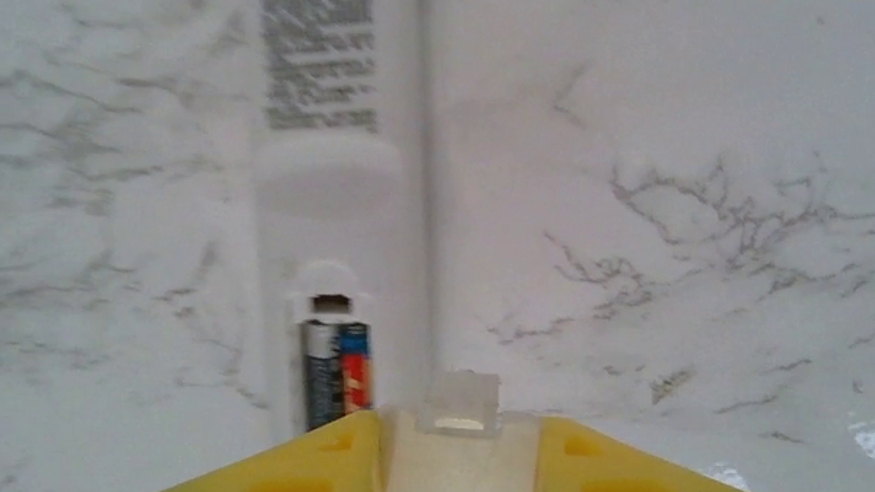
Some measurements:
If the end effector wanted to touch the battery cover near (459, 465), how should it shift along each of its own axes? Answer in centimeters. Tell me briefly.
Looks like 0.0 centimetres right, 0.8 centimetres down and 0.4 centimetres forward.
